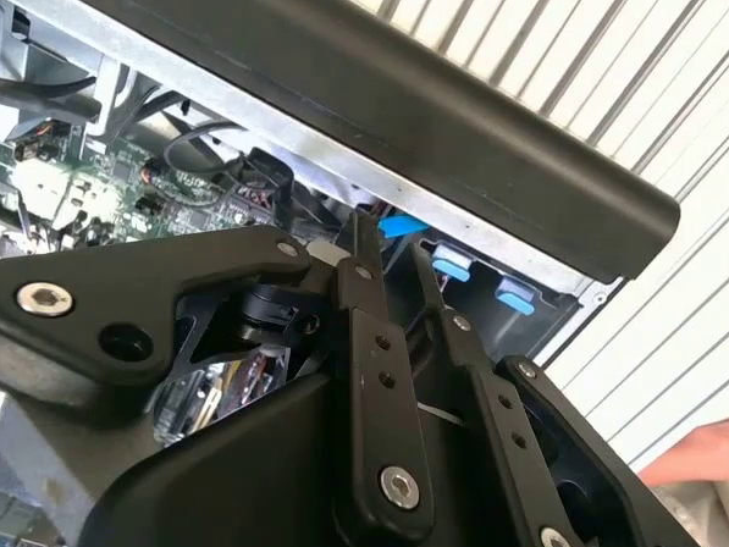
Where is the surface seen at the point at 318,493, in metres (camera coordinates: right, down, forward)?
(-0.006, 0.031, 0.068)

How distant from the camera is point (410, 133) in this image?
0.159 metres

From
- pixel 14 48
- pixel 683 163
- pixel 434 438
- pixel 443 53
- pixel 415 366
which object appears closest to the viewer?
pixel 434 438

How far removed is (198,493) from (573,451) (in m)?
0.075

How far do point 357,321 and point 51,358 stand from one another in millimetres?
52

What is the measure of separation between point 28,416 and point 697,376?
47.4 centimetres

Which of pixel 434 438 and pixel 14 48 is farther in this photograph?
pixel 14 48

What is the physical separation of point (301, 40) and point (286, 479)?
5.05 inches

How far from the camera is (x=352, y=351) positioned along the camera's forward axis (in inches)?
3.47

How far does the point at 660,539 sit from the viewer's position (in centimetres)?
8.0

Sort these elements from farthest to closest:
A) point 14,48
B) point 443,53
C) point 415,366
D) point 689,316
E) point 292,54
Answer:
1. point 689,316
2. point 443,53
3. point 14,48
4. point 292,54
5. point 415,366

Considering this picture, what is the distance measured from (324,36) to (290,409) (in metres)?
0.117

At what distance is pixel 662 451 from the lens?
17.70 inches

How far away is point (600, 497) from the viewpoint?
0.090 metres

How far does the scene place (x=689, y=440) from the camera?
0.557 metres

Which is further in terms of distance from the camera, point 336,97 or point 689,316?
point 689,316

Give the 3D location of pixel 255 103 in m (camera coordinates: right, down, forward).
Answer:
(-0.036, -0.056, 0.158)

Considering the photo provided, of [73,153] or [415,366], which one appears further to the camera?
[73,153]

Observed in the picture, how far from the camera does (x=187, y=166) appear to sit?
0.331 meters

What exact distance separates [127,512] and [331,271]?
7.4cm

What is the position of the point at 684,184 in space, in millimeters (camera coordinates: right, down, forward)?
(216, -60, 321)

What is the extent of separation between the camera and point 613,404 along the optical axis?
422mm

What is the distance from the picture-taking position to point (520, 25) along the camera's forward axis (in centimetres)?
28.4
